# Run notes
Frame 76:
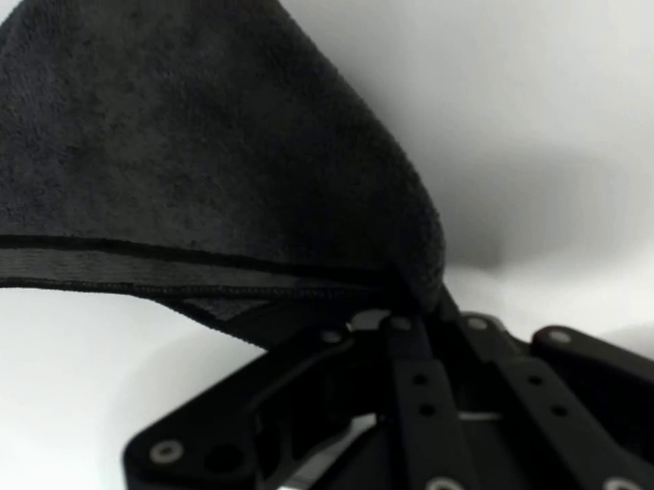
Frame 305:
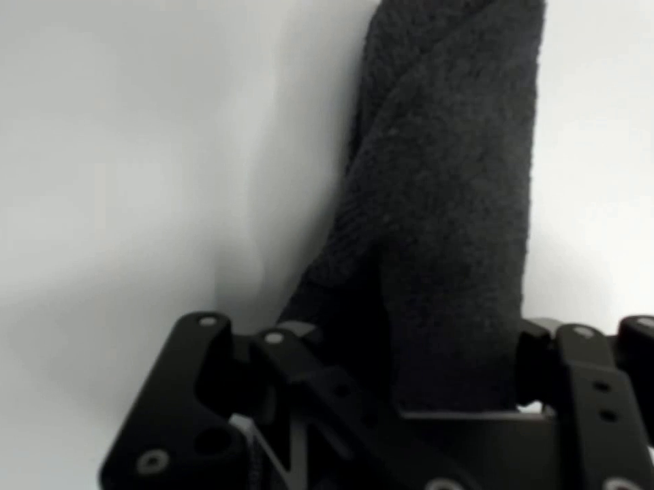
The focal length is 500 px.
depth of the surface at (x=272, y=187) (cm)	18
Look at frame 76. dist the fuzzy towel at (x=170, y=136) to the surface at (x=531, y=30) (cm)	13
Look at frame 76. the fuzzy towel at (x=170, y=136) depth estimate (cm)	18
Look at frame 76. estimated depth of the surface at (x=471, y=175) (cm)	18
